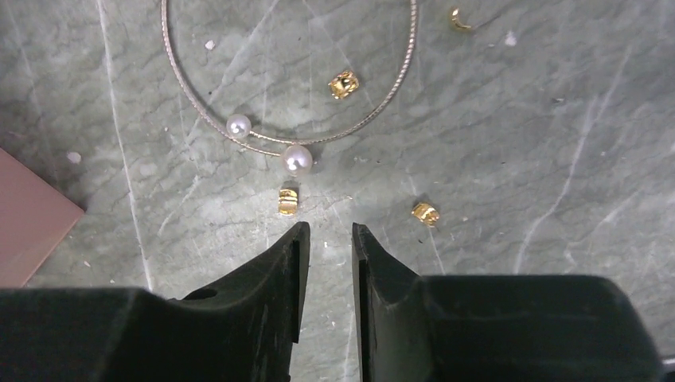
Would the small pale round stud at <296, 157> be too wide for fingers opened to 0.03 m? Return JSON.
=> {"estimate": false}
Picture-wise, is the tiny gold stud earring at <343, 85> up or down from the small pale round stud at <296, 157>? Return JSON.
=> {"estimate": "up"}
